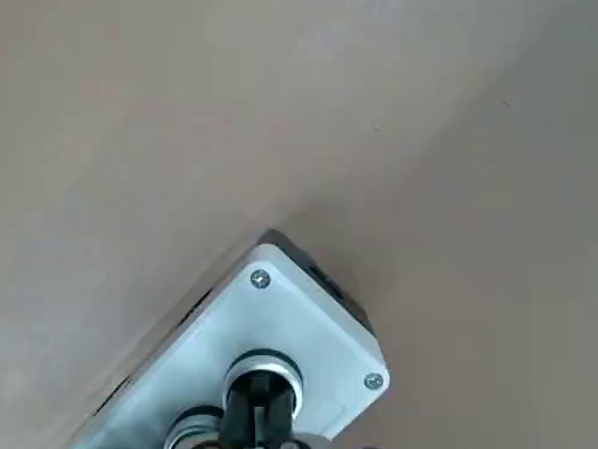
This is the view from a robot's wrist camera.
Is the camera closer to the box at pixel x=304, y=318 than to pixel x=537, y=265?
yep
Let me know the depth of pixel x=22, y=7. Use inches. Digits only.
8.2
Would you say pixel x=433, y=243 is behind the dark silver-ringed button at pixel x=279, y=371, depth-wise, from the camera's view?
yep
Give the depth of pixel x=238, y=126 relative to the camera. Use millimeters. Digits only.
216
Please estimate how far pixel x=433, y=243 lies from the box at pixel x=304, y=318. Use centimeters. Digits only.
9.3
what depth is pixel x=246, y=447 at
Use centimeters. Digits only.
12.3
